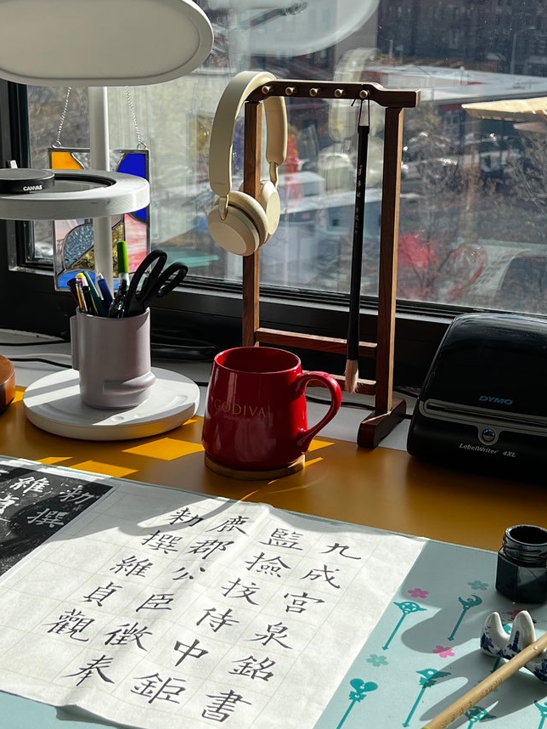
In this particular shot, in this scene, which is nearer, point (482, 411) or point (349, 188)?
point (482, 411)

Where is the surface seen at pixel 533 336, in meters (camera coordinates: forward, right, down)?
(1.21, 0.26, -0.03)

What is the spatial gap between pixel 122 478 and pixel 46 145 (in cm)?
70

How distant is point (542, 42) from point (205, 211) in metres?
0.48

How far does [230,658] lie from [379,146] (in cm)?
82

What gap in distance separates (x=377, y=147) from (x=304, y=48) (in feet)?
0.51

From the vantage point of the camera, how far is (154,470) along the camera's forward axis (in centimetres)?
121

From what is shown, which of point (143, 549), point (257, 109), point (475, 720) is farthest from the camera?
point (257, 109)

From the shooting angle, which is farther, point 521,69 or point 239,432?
point 521,69

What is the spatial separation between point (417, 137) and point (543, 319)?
1.06ft

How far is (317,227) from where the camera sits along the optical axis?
5.17 feet

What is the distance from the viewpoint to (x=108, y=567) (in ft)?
3.28

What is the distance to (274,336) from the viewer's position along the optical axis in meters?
1.37

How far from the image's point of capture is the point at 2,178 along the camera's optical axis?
1195mm

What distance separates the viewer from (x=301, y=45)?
152cm

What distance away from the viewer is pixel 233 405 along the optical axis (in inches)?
46.4

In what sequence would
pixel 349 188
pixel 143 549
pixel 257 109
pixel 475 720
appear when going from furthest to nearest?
pixel 349 188 → pixel 257 109 → pixel 143 549 → pixel 475 720

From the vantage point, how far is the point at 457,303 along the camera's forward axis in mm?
1524

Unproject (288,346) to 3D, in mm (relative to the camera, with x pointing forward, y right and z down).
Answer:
(1432, 17, -22)

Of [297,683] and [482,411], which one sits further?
[482,411]

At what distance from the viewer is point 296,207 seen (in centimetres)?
157

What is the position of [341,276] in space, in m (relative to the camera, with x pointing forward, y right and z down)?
(1.58, 0.09, -0.12)

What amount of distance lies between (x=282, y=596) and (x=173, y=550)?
12 centimetres
